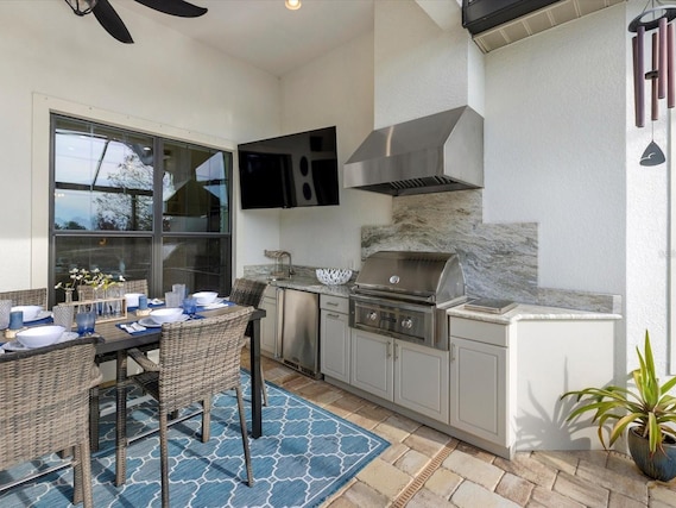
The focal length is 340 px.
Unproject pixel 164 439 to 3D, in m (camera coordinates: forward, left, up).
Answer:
(1.60, 0.84, -0.89)

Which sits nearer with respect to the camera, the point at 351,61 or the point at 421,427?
the point at 421,427

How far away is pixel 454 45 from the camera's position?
268 cm

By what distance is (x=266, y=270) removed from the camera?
4489 millimetres

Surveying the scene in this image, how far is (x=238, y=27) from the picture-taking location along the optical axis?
350cm

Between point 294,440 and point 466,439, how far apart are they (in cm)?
116

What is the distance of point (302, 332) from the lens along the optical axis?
3.38m

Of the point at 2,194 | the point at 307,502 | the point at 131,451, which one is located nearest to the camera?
the point at 307,502

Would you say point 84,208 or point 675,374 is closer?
point 675,374

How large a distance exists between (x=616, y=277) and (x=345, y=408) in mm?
2122

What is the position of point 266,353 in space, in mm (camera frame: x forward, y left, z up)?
(3877, 823, -1142)

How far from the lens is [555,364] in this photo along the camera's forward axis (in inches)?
89.8

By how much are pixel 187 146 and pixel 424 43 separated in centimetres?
260

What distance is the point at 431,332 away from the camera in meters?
2.43

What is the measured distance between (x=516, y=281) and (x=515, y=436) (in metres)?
1.08

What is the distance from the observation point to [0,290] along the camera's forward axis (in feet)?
8.28

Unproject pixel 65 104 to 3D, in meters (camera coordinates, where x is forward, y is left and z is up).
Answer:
(2.78, 2.30, 1.26)

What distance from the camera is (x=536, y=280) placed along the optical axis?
261 cm

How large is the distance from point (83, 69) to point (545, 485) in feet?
14.9

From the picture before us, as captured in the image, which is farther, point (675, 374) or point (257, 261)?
point (257, 261)

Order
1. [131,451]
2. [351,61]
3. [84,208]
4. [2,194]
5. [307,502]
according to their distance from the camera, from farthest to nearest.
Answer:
1. [351,61]
2. [84,208]
3. [2,194]
4. [131,451]
5. [307,502]

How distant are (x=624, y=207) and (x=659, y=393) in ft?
3.74

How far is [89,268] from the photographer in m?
3.02
